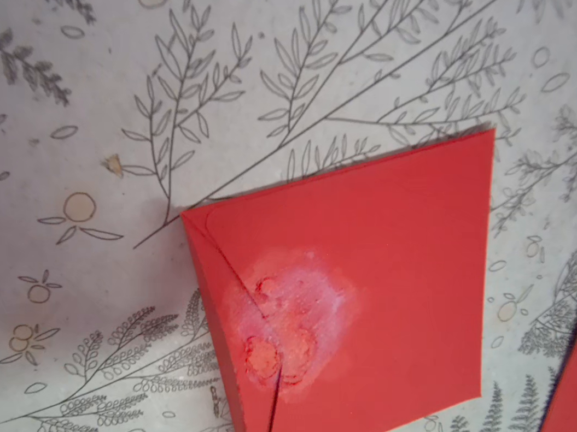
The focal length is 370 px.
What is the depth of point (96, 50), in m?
0.09
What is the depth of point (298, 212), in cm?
11.5
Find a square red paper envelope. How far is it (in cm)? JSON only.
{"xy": [341, 261], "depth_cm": 12.4}
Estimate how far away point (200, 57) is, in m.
0.10
